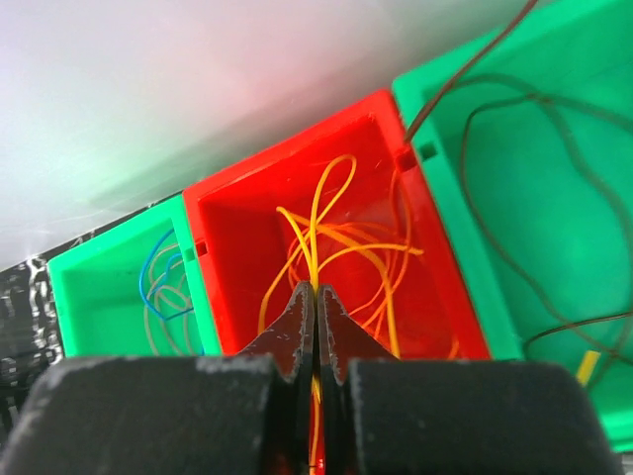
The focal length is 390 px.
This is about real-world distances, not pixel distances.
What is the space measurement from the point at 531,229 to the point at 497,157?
0.143 feet

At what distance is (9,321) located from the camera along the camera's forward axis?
39.9 cm

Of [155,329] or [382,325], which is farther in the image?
[155,329]

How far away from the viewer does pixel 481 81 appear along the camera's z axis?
165 millimetres

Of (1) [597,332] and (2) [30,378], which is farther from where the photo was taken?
(2) [30,378]

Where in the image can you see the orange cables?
[341, 237]

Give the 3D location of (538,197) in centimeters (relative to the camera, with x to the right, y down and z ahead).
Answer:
(11.8, -2.4, 20.8)

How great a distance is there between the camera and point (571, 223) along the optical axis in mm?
202

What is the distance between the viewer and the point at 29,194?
0.810ft

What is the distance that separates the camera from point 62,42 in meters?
0.14

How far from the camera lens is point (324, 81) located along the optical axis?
0.680ft

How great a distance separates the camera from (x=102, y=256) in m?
0.24

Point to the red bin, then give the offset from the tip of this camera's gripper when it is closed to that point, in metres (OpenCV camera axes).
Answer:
(297, 159), offset (-0.010, -0.060, 0.042)

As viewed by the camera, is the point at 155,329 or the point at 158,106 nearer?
the point at 158,106

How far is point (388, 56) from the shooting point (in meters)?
0.20

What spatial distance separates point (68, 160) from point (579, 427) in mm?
257

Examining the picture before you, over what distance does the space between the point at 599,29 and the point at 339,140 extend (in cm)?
11.1

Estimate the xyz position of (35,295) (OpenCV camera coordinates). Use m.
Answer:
(-0.286, 0.054, 0.384)

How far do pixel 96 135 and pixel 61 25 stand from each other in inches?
3.07
